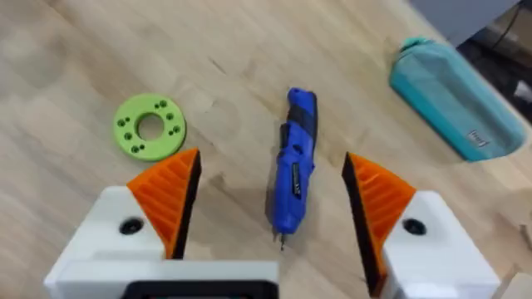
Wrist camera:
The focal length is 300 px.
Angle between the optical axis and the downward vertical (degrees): 14 deg
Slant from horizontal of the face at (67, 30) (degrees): 0 deg
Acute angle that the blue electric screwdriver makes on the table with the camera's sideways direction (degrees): 83 deg
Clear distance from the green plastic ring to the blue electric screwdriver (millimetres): 118 millimetres
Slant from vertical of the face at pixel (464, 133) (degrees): 13 deg
